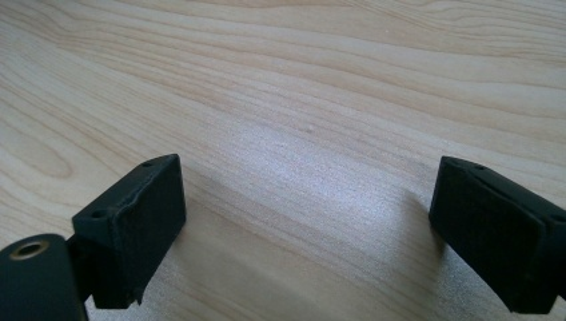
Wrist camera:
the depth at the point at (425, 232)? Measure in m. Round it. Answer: 0.10
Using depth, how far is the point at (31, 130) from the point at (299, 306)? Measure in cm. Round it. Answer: 12
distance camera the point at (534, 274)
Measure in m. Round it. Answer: 0.06
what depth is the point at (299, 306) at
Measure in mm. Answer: 90
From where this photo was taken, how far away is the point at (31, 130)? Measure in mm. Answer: 117
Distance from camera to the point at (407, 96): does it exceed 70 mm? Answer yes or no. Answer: Yes
